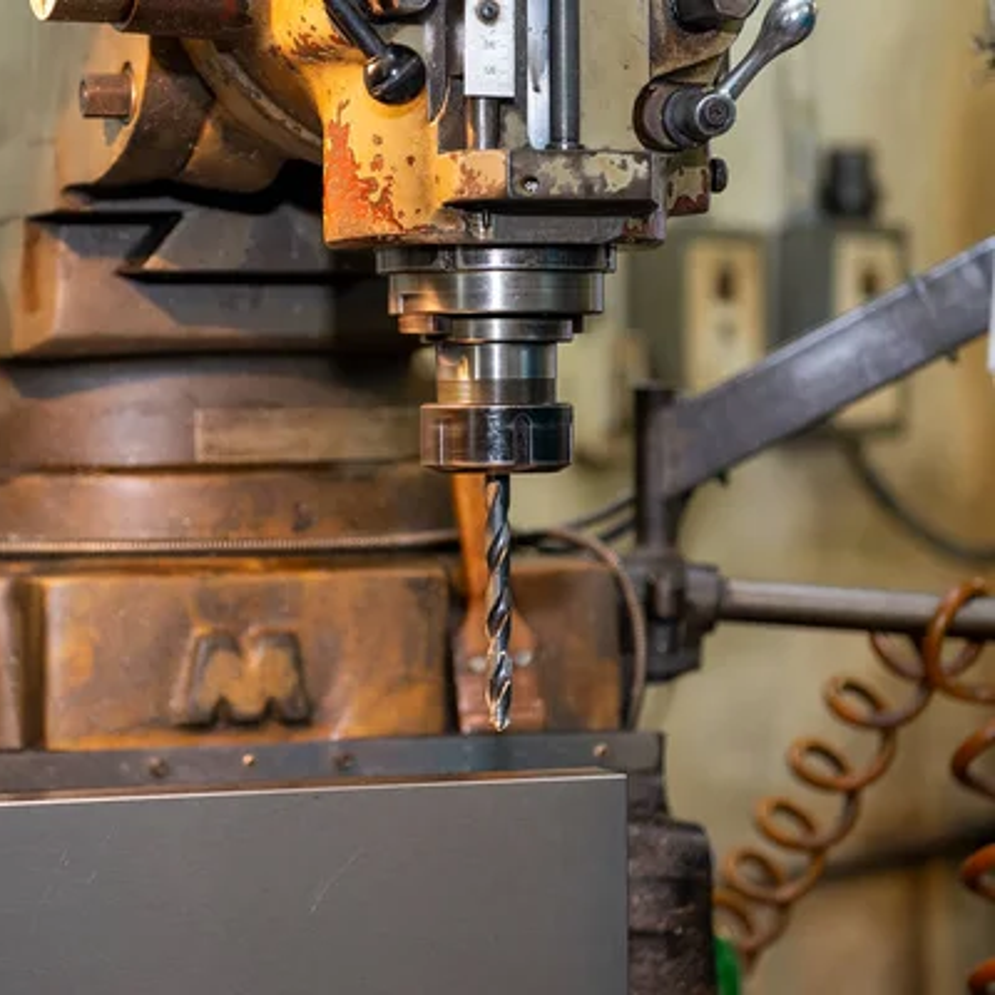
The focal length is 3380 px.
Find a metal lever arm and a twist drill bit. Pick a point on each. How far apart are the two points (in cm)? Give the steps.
Metal lever arm: at (822, 374), depth ≈ 186.8 cm
Twist drill bit: at (498, 603), depth ≈ 145.1 cm
Difference in the image plane ≈ 23.8 cm
Depth difference = 186.8 − 145.1 = 41.7 cm
Straight-line distance = √(difference in the image plane² + depth difference²) = √(23.8² + 41.7²) = 48.0 cm
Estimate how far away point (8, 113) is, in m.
1.748
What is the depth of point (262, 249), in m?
1.691
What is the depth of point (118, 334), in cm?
168.6
